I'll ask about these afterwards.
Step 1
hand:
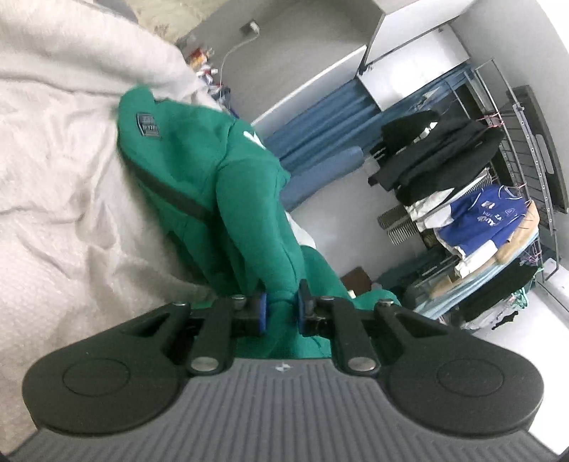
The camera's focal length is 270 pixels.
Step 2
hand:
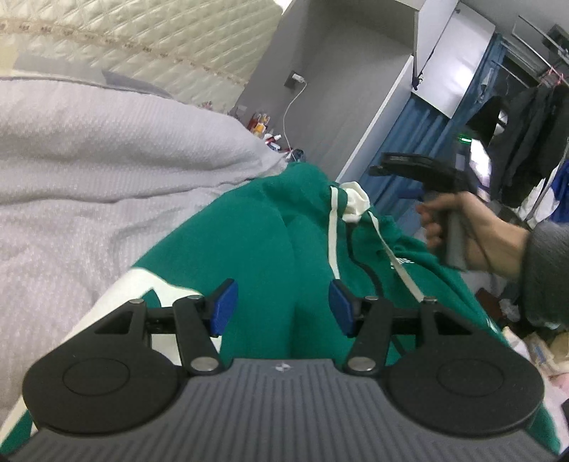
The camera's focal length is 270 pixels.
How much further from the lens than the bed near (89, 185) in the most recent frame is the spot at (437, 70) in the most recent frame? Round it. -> ~1.3 m.
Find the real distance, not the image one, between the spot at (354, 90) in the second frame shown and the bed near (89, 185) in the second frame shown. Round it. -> ~1.2 m.
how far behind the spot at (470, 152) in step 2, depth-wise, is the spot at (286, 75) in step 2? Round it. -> ~0.9 m.
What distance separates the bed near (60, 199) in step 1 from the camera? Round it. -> ~0.2 m.
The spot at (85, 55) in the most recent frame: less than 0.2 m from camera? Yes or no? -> No.
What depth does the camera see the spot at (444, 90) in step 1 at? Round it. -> ~1.7 m.
